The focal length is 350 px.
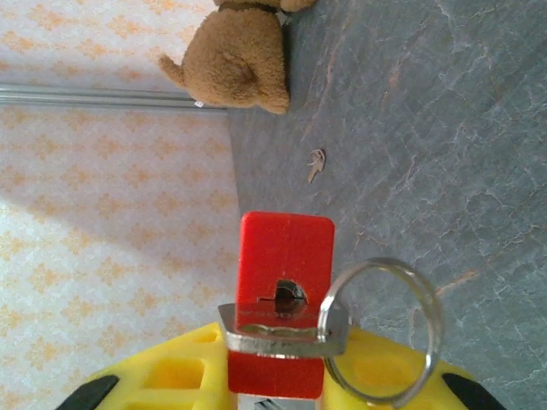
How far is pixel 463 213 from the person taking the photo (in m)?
0.23

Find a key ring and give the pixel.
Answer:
(386, 333)

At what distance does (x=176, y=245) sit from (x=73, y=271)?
0.21m

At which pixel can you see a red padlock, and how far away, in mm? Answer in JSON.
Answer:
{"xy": [284, 262], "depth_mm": 81}

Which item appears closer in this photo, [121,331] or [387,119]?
[387,119]

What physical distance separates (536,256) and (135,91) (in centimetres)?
85.4

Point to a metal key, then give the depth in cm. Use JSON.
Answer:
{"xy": [279, 329], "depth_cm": 6.3}

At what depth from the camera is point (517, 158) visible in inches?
7.82

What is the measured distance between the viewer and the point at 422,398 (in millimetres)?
59

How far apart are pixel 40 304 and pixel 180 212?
1.073ft

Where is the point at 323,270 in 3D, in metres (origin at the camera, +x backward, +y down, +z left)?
(-0.080, 0.015, -0.011)

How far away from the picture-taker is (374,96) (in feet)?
1.04

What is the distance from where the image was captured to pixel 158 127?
33.83 inches

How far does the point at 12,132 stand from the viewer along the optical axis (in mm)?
751

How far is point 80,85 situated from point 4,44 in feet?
0.52

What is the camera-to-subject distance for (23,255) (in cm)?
69.5

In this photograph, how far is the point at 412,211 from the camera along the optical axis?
280 mm

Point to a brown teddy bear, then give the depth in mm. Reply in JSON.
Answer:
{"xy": [234, 52], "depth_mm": 444}

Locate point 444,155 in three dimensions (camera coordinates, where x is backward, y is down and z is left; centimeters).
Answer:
(-24.7, -3.5, -12.2)

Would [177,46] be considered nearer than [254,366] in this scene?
No

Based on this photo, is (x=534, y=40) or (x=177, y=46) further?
(x=177, y=46)
